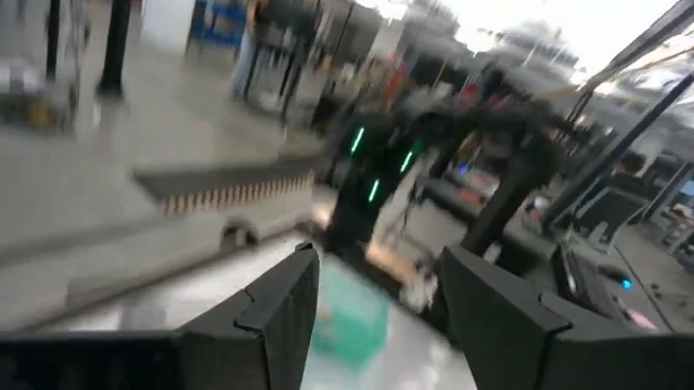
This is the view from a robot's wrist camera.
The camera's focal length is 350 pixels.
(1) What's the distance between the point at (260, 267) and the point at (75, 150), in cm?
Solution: 233.1
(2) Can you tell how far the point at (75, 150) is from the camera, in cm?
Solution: 227.6
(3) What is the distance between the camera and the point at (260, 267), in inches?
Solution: 26.4
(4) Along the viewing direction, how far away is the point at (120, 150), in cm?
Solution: 248.8
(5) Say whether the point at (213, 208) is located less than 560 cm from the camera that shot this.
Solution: Yes
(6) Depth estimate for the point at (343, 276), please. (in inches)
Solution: 29.0
